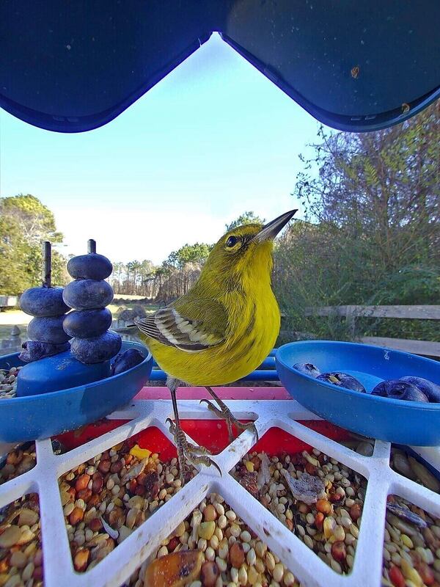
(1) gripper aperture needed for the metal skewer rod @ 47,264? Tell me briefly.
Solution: Just about 0.003 m.
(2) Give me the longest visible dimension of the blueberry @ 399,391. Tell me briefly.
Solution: Estimated 0.016 m.
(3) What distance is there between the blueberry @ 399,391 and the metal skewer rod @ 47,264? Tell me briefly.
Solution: Approximately 0.123 m.
